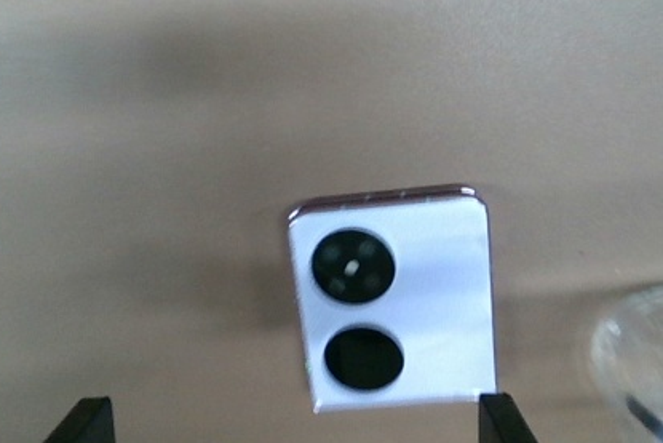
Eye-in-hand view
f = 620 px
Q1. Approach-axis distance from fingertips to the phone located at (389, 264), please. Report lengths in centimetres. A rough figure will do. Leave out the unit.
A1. 8

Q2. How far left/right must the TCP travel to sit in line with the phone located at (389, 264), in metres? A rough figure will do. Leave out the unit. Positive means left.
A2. -0.03

